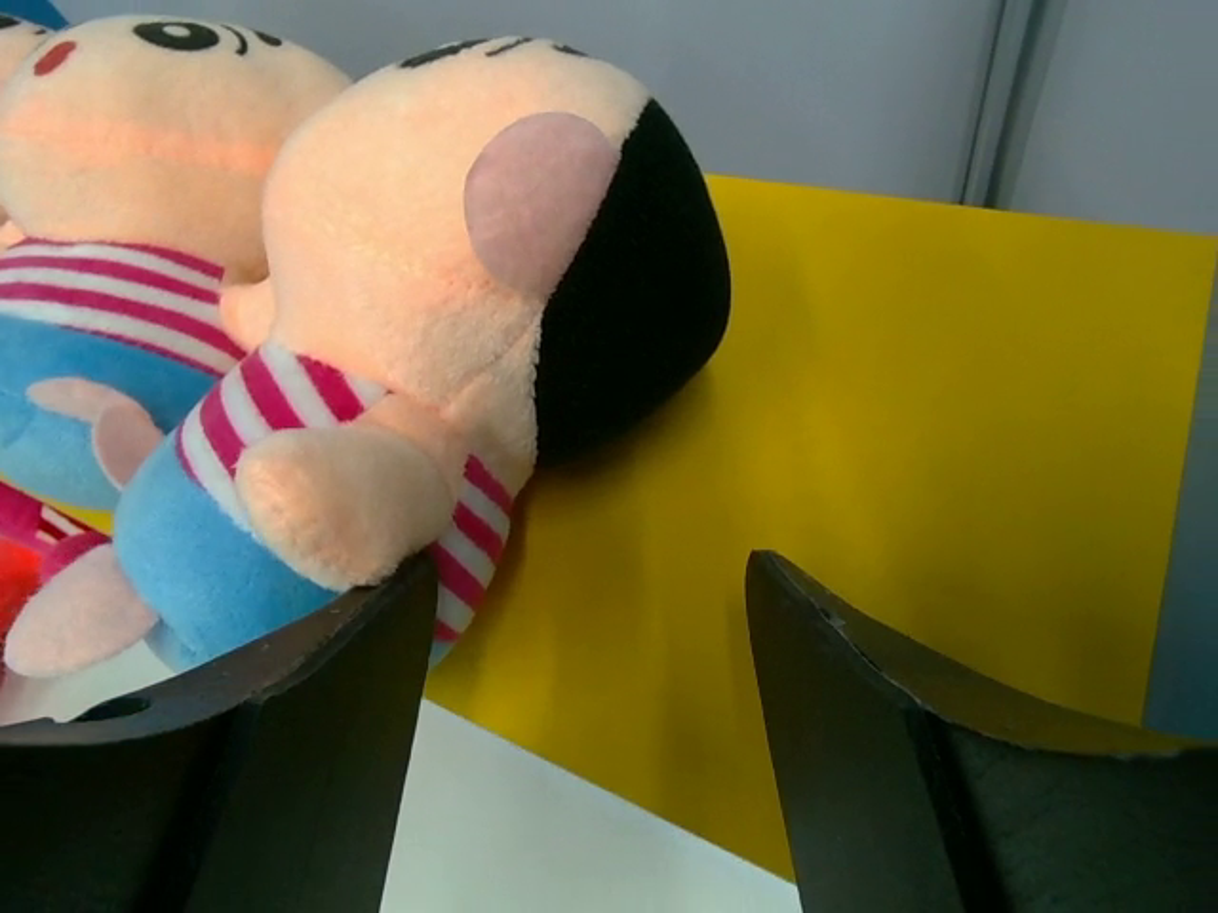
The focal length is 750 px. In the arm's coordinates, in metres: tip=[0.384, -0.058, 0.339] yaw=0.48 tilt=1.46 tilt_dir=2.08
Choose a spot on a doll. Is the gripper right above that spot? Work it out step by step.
Doll: pixel (501, 280)
Where the gripper would land: (635, 640)
Gap right in the image ≈ -0.008 m
Gap up in the image ≈ 0.043 m
Image right, in the arm's axes = (cos(yaw), sin(yaw)) = (cos(0.48), sin(0.48)) = (0.887, 0.462)
Image up, in the arm's axes = (-sin(yaw), cos(yaw)) = (-0.462, 0.887)
Move = gap right × image right + gap up × image up = -0.008 × (0.887, 0.462) + 0.043 × (-0.462, 0.887) = (-0.027, 0.034) m
Goal = tip + move = (0.384, -0.058) + (-0.027, 0.034) = (0.357, -0.024) m
Length of the move = √((-0.027)² + 0.034²) = 0.043 m
Lined up (within 0.02 m)? 0.043 ≥ 0.02, so no
